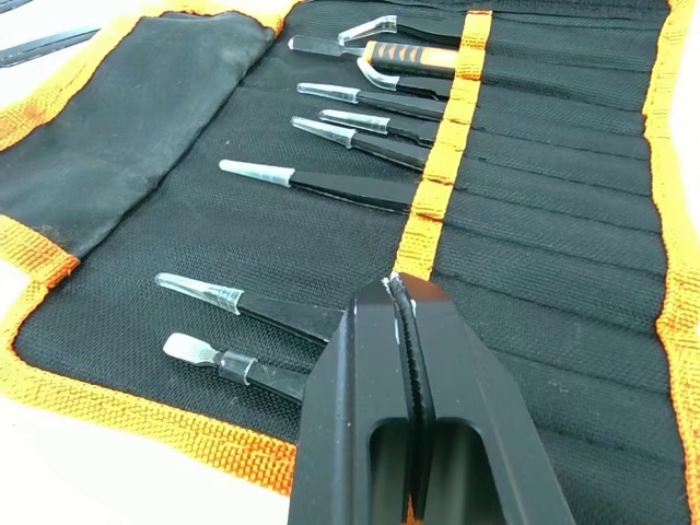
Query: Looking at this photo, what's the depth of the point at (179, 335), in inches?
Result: 4 inches
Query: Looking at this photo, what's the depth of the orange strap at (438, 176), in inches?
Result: 5 inches
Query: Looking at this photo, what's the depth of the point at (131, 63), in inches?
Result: 7 inches
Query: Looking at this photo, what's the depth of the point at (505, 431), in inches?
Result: 2 inches
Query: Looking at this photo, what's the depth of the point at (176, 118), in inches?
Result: 6 inches
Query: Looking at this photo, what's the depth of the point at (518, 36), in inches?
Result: 7 inches
